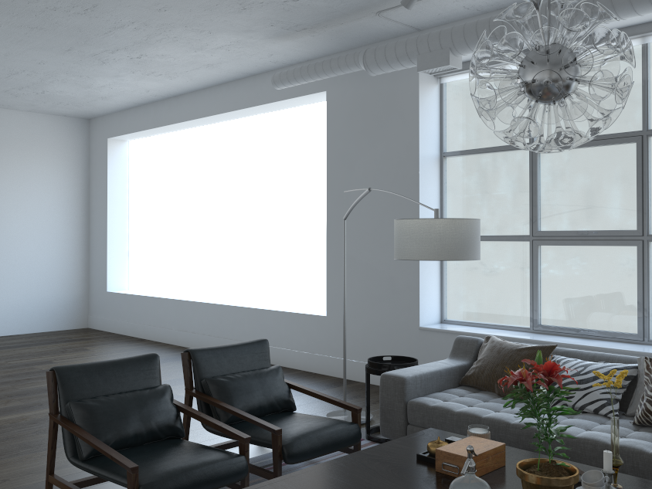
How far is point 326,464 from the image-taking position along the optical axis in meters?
2.95

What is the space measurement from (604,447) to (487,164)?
13.7 m

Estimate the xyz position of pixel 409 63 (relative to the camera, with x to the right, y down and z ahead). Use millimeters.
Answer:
(653, -1421, 5367)

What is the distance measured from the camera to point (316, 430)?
3800 mm

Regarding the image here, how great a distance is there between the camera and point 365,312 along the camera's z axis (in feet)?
21.5

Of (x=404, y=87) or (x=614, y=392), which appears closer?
(x=614, y=392)

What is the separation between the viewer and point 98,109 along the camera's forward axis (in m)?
9.70

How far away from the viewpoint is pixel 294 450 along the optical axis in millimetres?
3630

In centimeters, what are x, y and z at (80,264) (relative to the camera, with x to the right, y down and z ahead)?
(-376, 31, 1047)

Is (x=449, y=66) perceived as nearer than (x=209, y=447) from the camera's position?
No

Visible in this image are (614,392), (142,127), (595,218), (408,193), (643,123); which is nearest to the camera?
(614,392)

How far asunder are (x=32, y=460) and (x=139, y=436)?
3.66 ft

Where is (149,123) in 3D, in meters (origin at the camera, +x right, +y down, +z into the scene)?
(-2.41, -1.65, 9.30)

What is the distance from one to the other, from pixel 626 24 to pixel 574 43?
288 centimetres

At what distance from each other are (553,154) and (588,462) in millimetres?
15413

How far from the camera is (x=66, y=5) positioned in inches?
212

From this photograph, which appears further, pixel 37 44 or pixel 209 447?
pixel 37 44

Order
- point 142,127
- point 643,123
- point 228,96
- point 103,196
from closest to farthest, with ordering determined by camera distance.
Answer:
point 643,123, point 228,96, point 142,127, point 103,196

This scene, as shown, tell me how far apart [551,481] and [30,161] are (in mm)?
9351

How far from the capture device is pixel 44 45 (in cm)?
648

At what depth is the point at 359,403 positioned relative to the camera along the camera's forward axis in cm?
573

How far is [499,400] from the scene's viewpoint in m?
4.13

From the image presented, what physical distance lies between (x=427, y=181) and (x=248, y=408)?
2.94m
